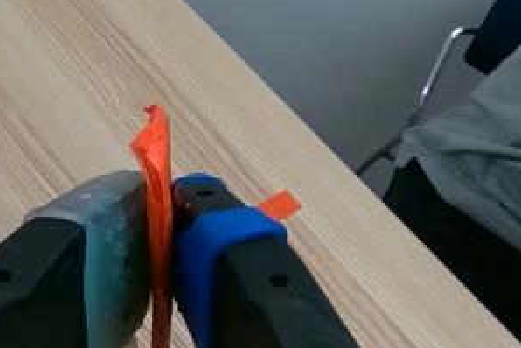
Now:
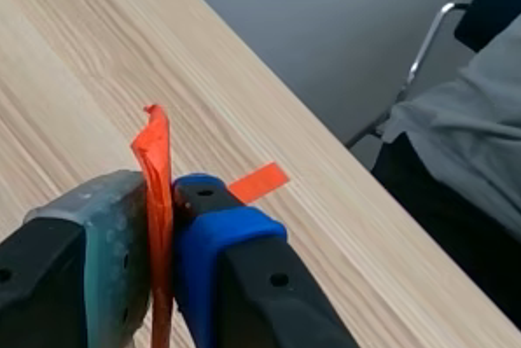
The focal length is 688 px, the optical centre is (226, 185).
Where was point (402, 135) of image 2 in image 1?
[413, 160]
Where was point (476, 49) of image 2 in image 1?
[485, 73]
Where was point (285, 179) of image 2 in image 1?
[297, 206]
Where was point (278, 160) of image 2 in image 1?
[290, 188]
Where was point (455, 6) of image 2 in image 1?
[464, 31]
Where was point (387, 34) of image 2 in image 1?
[398, 58]
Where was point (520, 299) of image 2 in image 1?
out of view
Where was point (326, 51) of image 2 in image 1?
[338, 76]
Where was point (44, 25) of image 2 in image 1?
[64, 61]
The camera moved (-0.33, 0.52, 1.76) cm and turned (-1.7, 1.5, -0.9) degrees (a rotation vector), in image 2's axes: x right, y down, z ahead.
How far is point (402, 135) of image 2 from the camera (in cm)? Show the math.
Match in image 1: (413, 160)
Lens distortion: small
Corrected for the turn = (413, 160) rotated by (1.7, -1.5, 0.9) degrees = (395, 143)
Disparity in y = 143 − 135 = 8 px, too small to triangulate
Depth ≈ 79.3 cm
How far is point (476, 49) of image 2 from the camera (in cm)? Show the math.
Match in image 1: (485, 73)
Lens distortion: small
Corrected for the turn = (485, 73) rotated by (1.7, -1.5, 0.9) degrees = (468, 57)
Disparity in x = 468 − 476 = -8 px, too small to triangulate
Depth ≈ 89.2 cm
